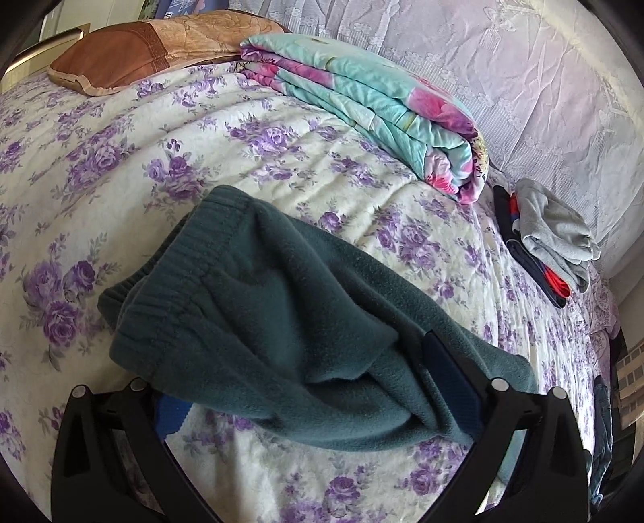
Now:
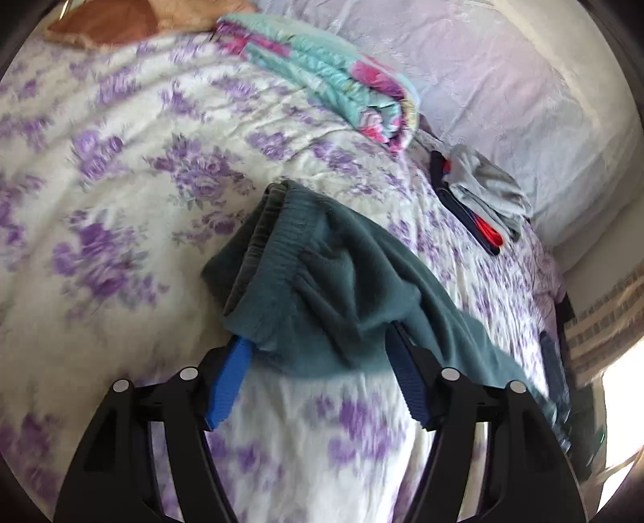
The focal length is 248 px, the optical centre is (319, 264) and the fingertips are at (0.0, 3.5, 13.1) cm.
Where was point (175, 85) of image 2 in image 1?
[173, 147]
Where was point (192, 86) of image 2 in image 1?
[201, 143]
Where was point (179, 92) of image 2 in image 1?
[181, 157]
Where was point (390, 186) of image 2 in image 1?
[472, 270]
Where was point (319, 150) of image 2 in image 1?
[386, 233]
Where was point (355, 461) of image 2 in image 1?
out of view
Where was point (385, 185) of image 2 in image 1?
[466, 269]
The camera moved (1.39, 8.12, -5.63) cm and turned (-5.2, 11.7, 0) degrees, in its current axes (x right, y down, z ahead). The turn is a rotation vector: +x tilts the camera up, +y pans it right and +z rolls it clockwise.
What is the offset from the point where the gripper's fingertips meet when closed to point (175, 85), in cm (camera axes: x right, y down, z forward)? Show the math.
Match in image 1: (173, 147)
Lens distortion: too large to triangulate
Depth ≈ 16.0 cm
Right of the camera ≈ -13.8 cm
Down from the camera ≈ -17.1 cm
Offset = (right, down, depth) − fingertips = (-13.8, -17.1, 16.0) − (0.0, 3.5, 13.1) = (-13.8, -20.6, 2.9) cm
Between the fingers? no
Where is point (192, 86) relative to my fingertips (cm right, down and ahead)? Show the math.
Match in image 1: (201, 143)
Lens distortion: too large to triangulate
Depth ≈ 18.4 cm
Right of the camera ≈ -13.3 cm
Down from the camera ≈ -18.7 cm
Offset = (right, down, depth) − fingertips = (-13.3, -18.7, 18.4) − (0.0, 3.5, 13.1) = (-13.3, -22.2, 5.3) cm
Between the fingers? no
